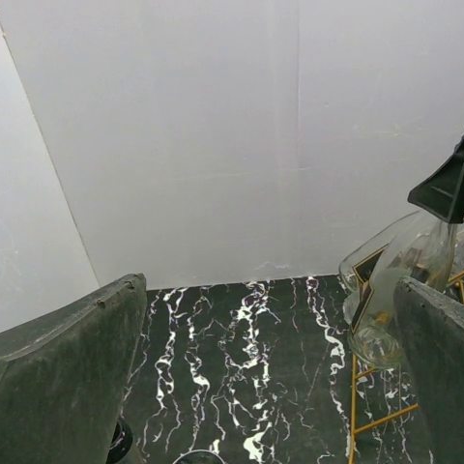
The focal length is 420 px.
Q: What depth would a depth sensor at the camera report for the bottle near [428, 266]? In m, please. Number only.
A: 0.438
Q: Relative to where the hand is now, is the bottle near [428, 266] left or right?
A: right
